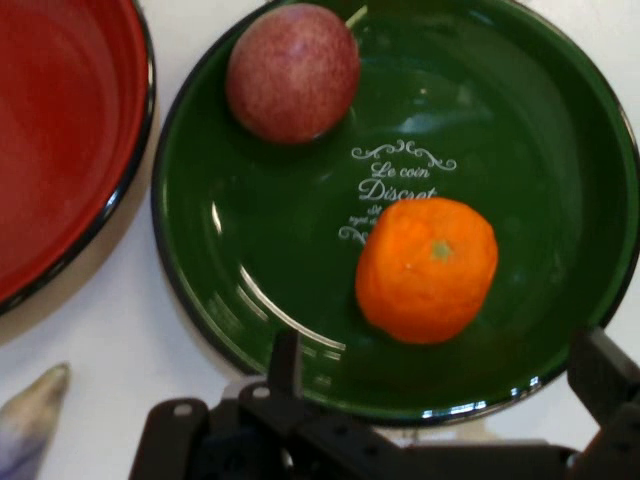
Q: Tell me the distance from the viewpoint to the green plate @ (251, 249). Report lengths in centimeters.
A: Its depth is about 29.9 cm.
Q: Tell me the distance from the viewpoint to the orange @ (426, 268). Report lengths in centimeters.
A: Its depth is about 24.4 cm.
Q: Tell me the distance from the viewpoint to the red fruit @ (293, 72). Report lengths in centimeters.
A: Its depth is about 26.8 cm.
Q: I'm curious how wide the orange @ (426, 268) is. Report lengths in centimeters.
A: Approximately 5.5 cm.
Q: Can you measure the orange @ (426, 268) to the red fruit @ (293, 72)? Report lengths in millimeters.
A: Roughly 105 mm.
